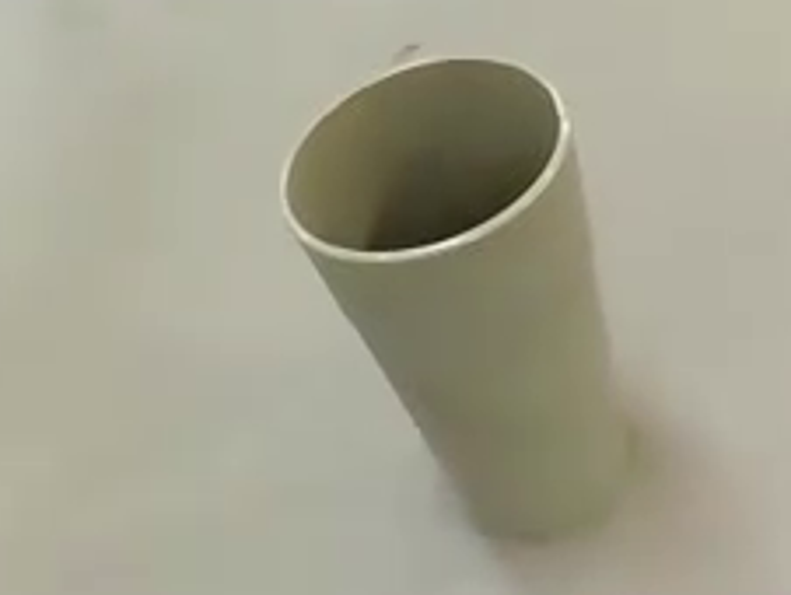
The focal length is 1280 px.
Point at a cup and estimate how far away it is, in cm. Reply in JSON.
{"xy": [463, 295], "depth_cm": 34.2}
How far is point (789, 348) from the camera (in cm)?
45.9
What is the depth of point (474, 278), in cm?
33.6
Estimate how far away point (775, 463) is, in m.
0.430
